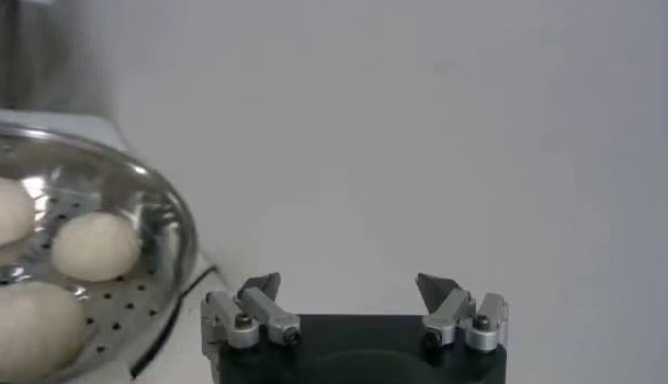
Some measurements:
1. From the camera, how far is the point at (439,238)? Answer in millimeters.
366
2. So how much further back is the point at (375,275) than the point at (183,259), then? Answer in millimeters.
97
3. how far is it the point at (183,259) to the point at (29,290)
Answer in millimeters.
113
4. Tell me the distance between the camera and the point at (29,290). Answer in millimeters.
276
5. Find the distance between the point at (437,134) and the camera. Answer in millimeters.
357
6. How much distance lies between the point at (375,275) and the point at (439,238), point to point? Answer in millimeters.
95
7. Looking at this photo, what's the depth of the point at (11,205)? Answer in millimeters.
325
